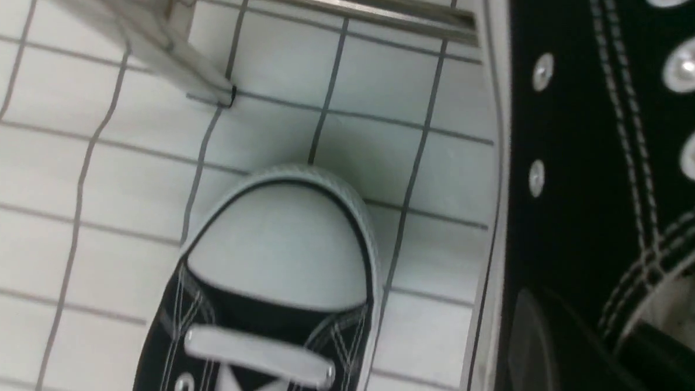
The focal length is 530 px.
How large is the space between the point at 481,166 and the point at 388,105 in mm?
52

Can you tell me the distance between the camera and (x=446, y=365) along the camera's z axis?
0.244 metres

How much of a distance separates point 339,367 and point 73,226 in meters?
0.138

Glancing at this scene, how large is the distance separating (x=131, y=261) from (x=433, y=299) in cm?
13.9

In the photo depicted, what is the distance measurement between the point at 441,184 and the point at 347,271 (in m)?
0.075

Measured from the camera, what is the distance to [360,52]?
0.814 feet

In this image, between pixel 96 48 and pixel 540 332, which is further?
pixel 96 48

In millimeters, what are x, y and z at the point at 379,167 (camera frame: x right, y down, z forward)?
(15, -13, 245)

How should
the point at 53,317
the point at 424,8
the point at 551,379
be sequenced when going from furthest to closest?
1. the point at 53,317
2. the point at 424,8
3. the point at 551,379

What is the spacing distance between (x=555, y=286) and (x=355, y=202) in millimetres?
103

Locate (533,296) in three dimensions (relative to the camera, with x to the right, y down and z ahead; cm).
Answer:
(3.8, 2.1, 10.8)

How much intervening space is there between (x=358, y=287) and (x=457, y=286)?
0.066 metres

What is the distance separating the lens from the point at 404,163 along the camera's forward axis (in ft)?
0.807

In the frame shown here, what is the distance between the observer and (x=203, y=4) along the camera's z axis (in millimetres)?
248

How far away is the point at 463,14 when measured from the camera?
0.614ft

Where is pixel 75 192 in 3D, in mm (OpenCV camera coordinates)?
(-123, -1, 240)

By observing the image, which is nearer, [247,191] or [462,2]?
[247,191]

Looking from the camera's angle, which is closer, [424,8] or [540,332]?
[540,332]

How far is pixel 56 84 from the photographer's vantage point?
0.808ft

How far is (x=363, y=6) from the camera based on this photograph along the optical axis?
182 mm

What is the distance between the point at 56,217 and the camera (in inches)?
9.44

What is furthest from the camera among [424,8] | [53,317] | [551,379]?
[53,317]

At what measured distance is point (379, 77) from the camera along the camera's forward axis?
248 millimetres
